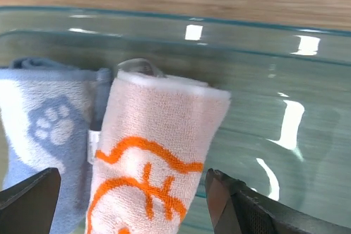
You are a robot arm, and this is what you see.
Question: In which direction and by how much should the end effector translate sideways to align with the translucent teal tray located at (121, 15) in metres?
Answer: 0.009 meters to the left.

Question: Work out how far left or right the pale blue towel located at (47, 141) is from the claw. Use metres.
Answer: 0.059 meters to the left.

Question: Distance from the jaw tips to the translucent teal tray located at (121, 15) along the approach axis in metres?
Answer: 0.124 meters.

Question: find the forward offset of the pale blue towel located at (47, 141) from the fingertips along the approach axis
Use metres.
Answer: 0.041 meters.

